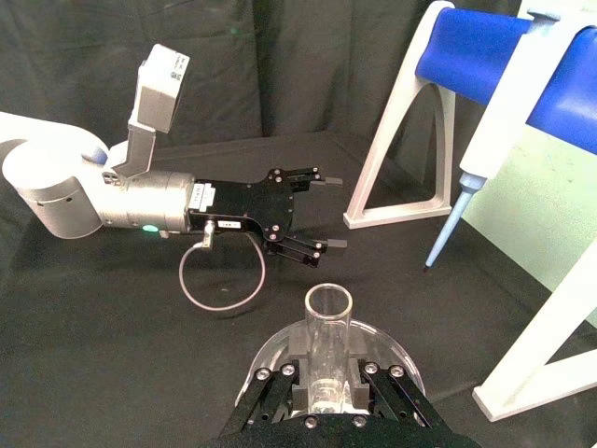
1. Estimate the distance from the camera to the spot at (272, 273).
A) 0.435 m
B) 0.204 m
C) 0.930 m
A)
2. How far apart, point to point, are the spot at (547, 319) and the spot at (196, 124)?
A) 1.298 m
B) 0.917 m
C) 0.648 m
C)
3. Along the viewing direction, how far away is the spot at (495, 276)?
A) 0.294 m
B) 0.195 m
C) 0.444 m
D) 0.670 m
C)
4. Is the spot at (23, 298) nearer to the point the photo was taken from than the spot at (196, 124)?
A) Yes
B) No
A)
